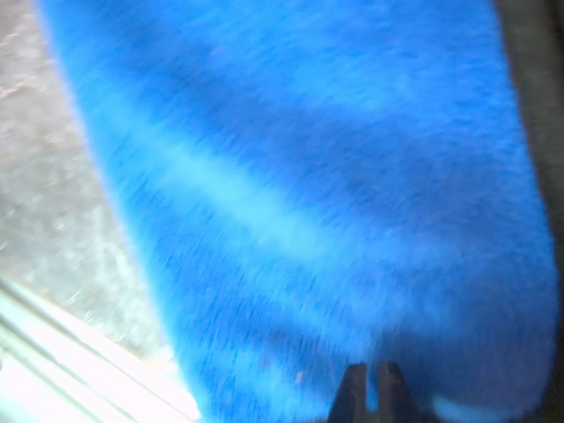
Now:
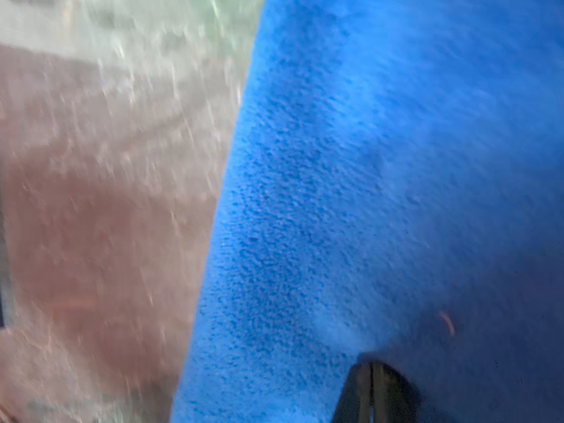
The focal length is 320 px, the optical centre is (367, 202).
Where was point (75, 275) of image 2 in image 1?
out of view
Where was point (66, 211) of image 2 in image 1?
out of view
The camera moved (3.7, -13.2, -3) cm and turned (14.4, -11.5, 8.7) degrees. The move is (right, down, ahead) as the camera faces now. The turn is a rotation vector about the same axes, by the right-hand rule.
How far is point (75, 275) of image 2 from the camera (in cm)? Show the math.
Same point in image 1: out of view, so can't triangulate
Depth by eye ≈ 22.1 cm
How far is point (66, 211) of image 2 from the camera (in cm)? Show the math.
Same point in image 1: out of view, so can't triangulate
Depth by eye ≈ 22.1 cm
